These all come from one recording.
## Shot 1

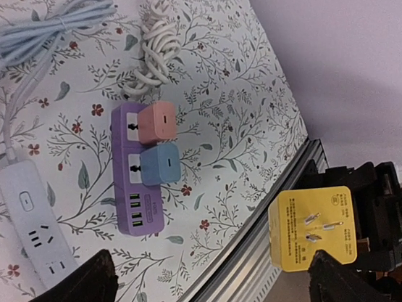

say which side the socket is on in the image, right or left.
left
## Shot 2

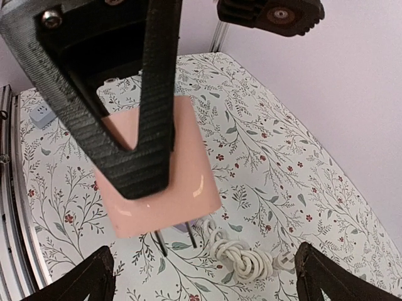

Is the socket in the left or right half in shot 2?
left
